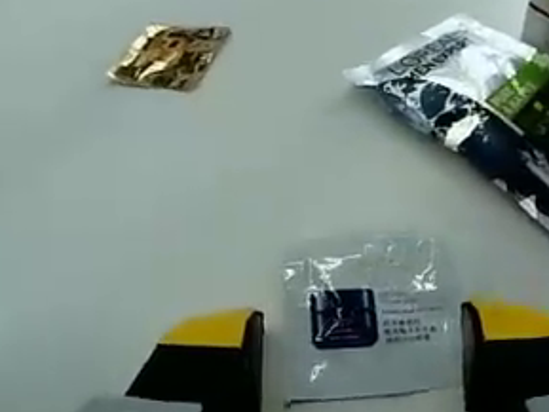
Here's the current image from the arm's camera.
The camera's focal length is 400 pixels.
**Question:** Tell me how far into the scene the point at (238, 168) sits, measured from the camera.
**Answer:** Somewhere near 0.183 m.

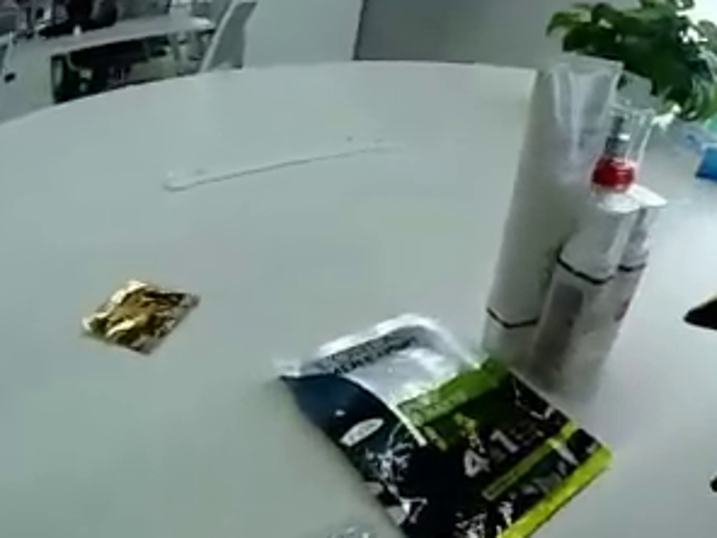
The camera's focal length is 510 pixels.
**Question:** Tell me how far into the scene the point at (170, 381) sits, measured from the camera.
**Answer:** Somewhere near 0.281 m.

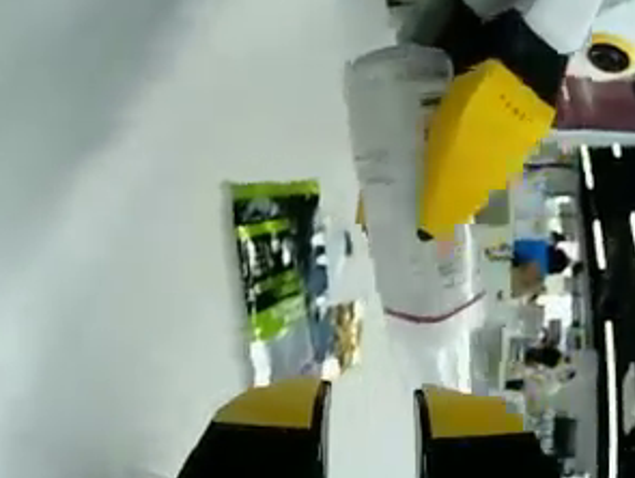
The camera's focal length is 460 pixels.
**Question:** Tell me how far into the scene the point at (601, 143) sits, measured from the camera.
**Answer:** Somewhere near 0.558 m.

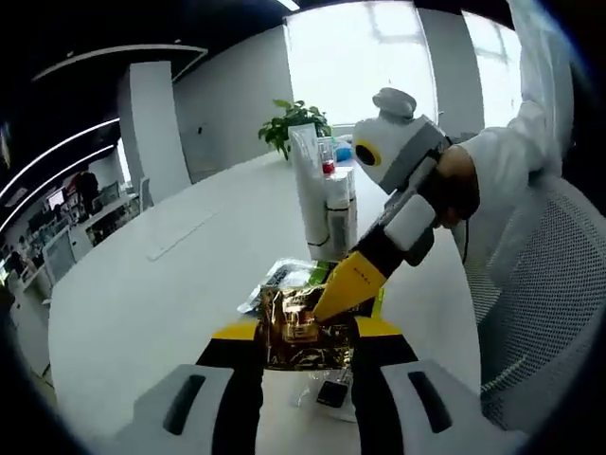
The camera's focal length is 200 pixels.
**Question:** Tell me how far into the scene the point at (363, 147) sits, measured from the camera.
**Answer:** Somewhere near 0.157 m.

